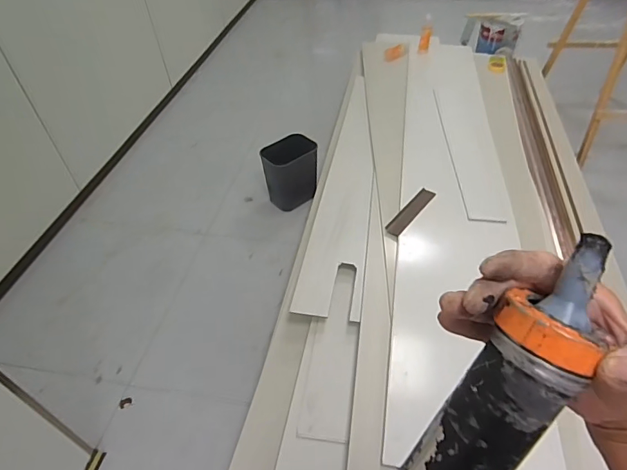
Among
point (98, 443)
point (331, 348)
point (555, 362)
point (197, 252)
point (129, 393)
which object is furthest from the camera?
point (197, 252)

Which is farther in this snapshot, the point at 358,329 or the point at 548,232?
the point at 548,232

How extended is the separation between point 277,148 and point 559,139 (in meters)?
1.51

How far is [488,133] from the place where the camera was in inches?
85.08

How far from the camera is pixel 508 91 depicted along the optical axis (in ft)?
8.50

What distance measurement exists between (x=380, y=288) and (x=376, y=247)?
19.1 cm

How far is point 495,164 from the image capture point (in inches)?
76.20

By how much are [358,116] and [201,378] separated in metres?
1.60

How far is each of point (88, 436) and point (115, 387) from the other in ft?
0.62

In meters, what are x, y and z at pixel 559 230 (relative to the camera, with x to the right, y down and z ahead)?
(1.003, -0.018, 1.733)

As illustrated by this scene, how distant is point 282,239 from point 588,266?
1944 millimetres

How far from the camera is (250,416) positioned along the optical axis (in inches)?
49.71

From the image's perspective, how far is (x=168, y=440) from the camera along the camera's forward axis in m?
1.54

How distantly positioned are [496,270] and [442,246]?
1321 mm

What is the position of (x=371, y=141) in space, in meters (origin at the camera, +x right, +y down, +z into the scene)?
(0.298, -0.476, 2.163)

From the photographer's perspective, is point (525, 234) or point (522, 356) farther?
point (525, 234)

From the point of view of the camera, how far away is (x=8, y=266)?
1.89 meters

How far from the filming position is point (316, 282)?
150.0 cm

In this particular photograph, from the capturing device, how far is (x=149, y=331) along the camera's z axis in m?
1.84

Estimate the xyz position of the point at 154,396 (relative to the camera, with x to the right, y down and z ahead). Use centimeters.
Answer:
(-60.8, 61.8, 164.8)

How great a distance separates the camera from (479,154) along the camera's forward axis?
2.00 m

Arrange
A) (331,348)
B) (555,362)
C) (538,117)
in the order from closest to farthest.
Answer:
(555,362) < (331,348) < (538,117)

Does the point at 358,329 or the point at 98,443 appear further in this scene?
the point at 98,443
